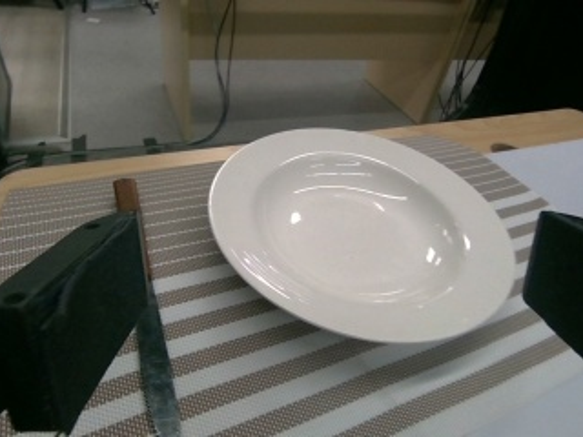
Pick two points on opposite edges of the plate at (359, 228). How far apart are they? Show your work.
Actual size: about 20.5 cm
Edge pixels: (213, 180), (510, 291)
Size in pixels = sqrt((510 - 213)^2 + (291 - 180)^2) = 317 px
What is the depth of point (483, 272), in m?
0.256
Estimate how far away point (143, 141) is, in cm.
149.9
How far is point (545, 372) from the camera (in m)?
0.243
